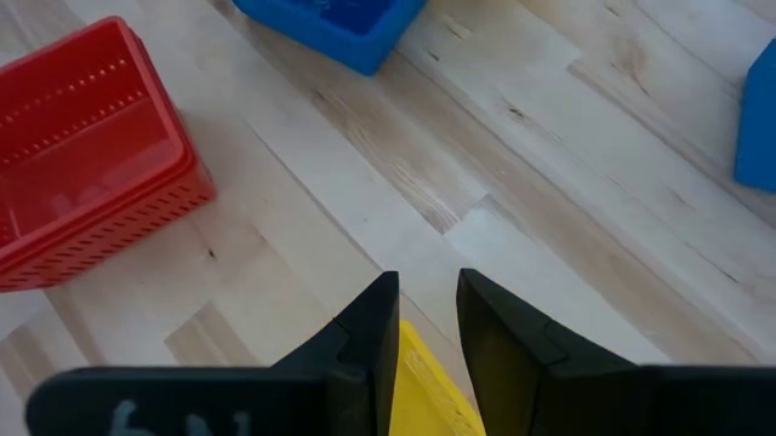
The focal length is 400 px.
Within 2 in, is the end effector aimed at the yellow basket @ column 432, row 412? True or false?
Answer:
False
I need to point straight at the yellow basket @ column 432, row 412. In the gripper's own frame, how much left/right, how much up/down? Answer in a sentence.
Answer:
To center the yellow basket @ column 432, row 412 on the tool axis, the gripper moves 1.3 cm right and 12.9 cm down.
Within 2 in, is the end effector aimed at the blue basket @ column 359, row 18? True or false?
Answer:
False
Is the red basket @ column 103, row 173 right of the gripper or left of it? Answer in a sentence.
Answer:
Measured against the claw, the red basket @ column 103, row 173 lies left.
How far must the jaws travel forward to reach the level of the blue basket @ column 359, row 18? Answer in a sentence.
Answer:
In the gripper's forward direction, the gap from the tips to the blue basket @ column 359, row 18 measures 25.5 cm.
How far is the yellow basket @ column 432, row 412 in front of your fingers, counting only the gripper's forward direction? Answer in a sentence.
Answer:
The axial distance from the jaws to the yellow basket @ column 432, row 412 is 7.9 cm.
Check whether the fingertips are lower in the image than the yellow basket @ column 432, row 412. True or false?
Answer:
False.
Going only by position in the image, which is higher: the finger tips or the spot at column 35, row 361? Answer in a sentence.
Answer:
The finger tips are higher in the image.
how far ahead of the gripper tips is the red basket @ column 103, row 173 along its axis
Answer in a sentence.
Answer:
Measured along the approach axis, the fingertips are short of the red basket @ column 103, row 173 by 18.1 cm.
